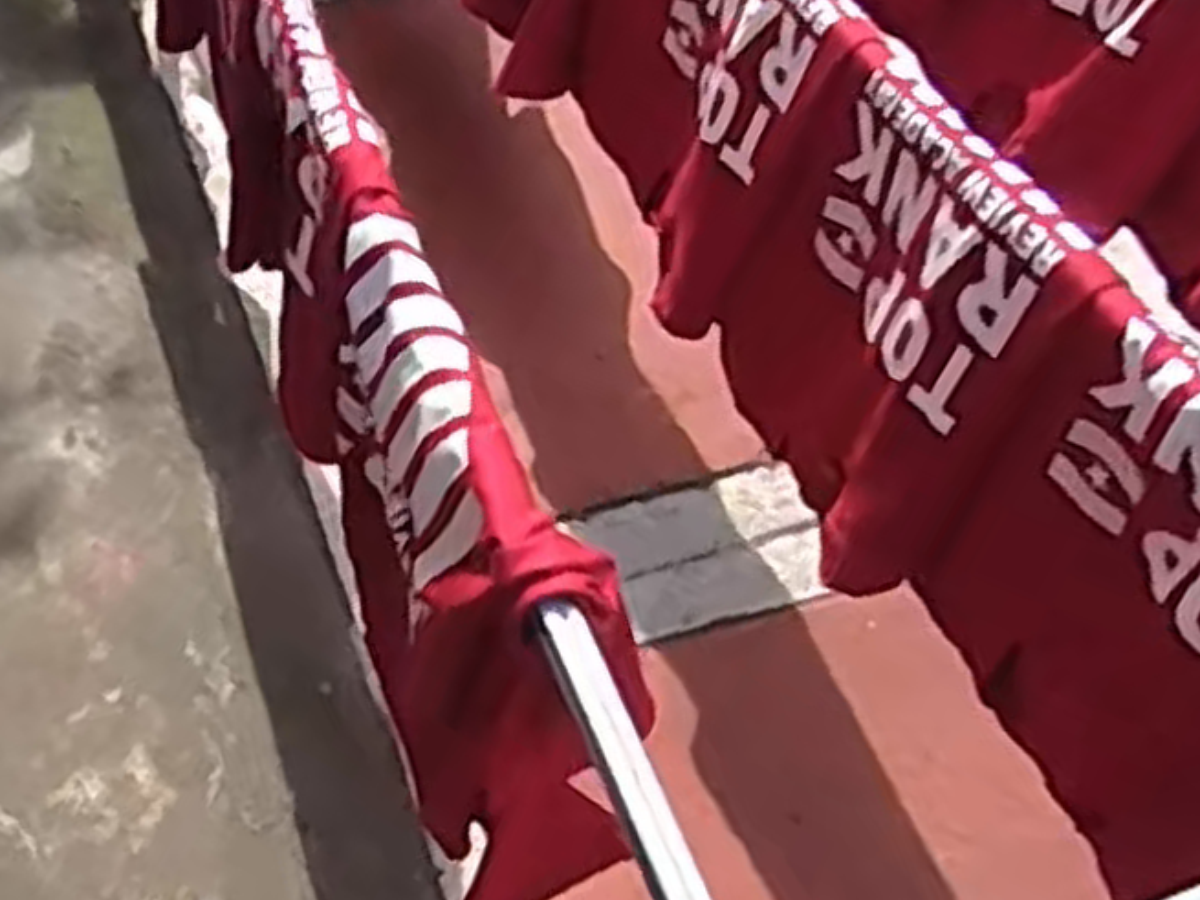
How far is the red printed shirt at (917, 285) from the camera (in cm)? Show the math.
Opposite edges: (1082, 232), (826, 582)
Real span: about 34.7 cm
Span in pixels = sqrt((1082 - 826)^2 + (582 - 232)^2) = 434 px
Focal length: about 1360 px
Distance = focal length * real span / span in pixels = 1360 * 34.7 / 434 = 108.7 cm
